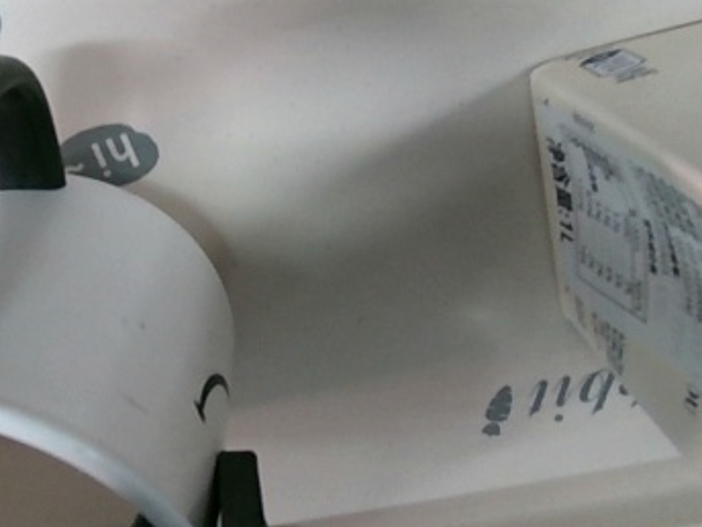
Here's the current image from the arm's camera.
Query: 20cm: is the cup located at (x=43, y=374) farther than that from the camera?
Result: No
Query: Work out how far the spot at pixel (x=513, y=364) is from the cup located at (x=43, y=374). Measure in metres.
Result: 0.147m
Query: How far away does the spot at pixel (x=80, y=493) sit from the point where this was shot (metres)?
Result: 0.205m
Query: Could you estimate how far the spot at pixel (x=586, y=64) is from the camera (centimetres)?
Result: 18.6cm
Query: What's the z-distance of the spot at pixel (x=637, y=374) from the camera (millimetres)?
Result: 187mm
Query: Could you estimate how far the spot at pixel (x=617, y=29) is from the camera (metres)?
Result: 0.193m
